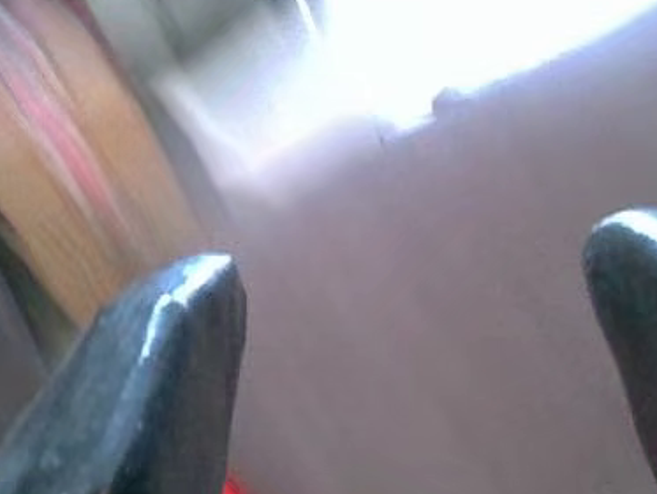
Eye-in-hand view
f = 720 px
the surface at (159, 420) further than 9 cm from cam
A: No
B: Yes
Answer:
A
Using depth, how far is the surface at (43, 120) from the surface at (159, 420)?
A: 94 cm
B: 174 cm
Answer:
A
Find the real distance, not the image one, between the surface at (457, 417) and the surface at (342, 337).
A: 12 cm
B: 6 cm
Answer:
B
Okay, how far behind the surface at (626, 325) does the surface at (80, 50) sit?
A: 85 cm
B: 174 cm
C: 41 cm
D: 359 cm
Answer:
A
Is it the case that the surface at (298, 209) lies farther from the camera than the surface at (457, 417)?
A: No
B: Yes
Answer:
B
